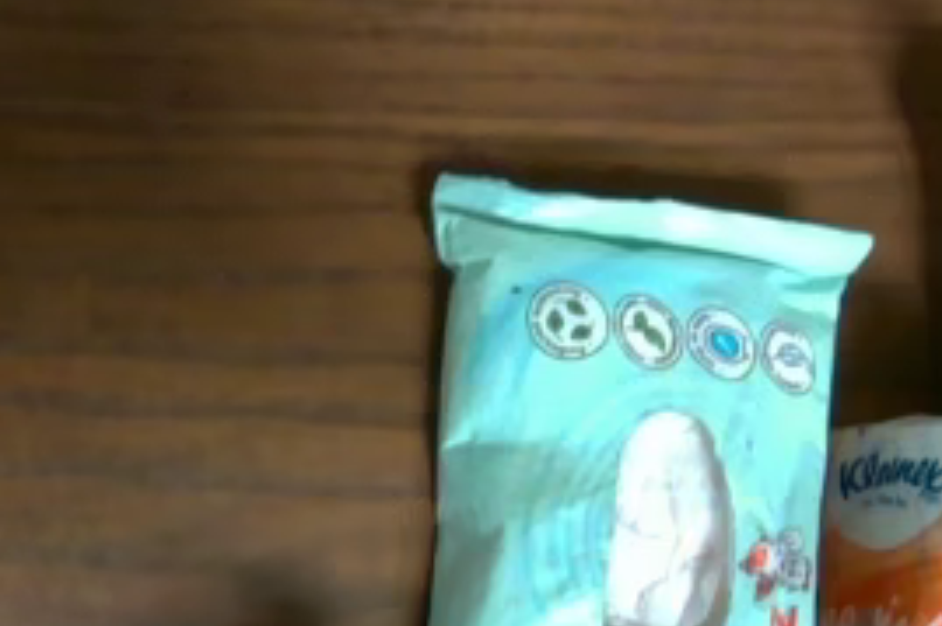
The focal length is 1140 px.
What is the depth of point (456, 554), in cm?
20.0
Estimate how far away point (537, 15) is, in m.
0.221
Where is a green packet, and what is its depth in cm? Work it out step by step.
Position in the image: (642, 309)
Opposite edges: (440, 525), (815, 570)
Apparent size = sqrt((815 - 440)^2 + (570 - 525)^2) = 378 px
True size: about 6.6 cm
Distance from the camera = focal length * true size / apparent size = 1140 * 6.6 / 378 = 19.9 cm
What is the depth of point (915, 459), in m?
0.213
